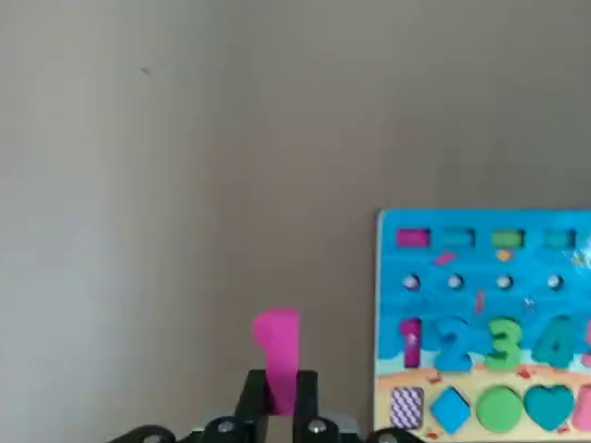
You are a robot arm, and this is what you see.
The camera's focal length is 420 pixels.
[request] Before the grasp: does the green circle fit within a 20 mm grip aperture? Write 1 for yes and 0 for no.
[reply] 0
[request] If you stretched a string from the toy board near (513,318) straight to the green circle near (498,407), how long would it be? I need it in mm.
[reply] Roughly 68 mm.
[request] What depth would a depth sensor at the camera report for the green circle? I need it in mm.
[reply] Roughly 313 mm.
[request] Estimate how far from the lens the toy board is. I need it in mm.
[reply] Roughly 311 mm.
